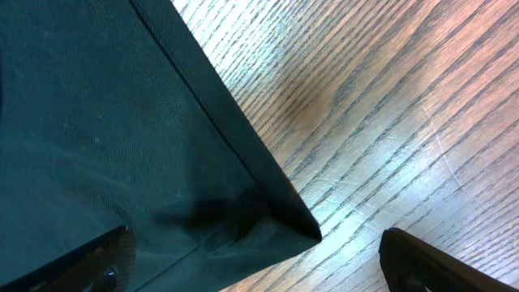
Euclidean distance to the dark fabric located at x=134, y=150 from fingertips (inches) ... 3.8
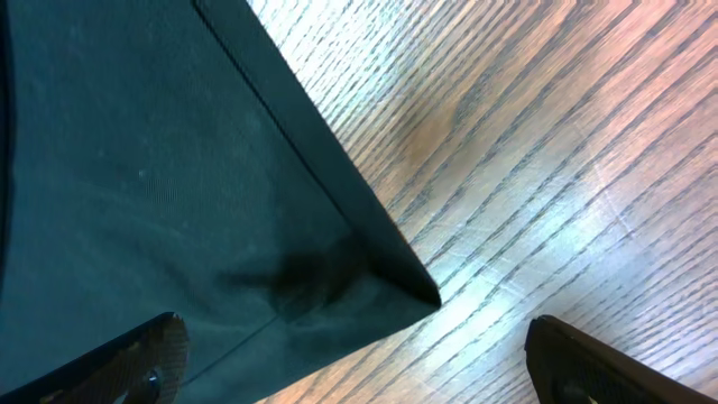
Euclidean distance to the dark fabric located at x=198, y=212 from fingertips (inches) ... 3.9
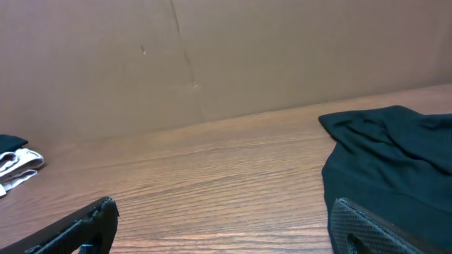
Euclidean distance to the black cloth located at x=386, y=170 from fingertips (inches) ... 13.4
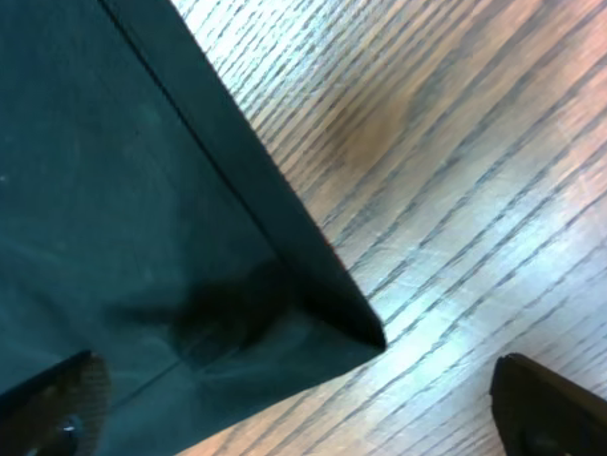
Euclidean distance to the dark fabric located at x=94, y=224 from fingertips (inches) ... 3.7
